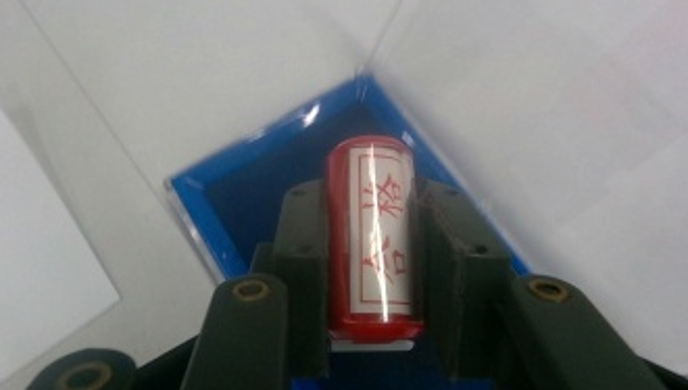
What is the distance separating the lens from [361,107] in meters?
0.17

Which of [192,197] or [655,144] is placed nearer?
[192,197]

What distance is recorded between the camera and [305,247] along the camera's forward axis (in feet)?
0.26

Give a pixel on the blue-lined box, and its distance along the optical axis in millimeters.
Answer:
(234, 188), 152 millimeters

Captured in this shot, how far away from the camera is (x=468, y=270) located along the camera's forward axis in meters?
0.07

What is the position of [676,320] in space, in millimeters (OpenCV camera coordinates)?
(113, 43, 157)

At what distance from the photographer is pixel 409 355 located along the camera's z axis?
13.5 cm

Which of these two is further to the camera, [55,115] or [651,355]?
[55,115]

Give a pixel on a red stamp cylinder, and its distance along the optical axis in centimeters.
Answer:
(370,242), 8.8 centimeters

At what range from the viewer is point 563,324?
63 mm

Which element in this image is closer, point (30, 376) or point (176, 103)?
point (30, 376)

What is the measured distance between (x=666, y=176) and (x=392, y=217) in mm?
144

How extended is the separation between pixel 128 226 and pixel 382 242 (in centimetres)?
11.4

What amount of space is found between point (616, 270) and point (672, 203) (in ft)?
0.12

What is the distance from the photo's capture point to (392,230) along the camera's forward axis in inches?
3.52

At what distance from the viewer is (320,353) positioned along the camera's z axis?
0.08m

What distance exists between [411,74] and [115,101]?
12.3 cm

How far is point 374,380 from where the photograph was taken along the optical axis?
13.2 cm

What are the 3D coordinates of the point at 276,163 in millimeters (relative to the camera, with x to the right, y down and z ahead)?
(-24, -11, 157)
